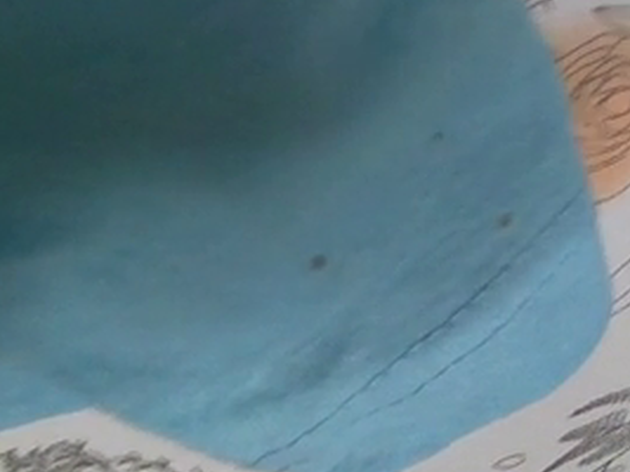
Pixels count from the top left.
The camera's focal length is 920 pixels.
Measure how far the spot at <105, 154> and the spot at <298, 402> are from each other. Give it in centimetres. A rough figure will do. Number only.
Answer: 5
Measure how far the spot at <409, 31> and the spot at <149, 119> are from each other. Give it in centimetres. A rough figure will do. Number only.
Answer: 3
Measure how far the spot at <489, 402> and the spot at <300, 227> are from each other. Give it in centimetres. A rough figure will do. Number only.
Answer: 5
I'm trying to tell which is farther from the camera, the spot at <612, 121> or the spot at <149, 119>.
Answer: spot at <612, 121>
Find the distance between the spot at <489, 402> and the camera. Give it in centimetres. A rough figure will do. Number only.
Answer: 15
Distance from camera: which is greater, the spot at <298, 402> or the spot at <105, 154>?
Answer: spot at <298, 402>
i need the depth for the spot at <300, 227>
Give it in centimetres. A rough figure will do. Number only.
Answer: 11
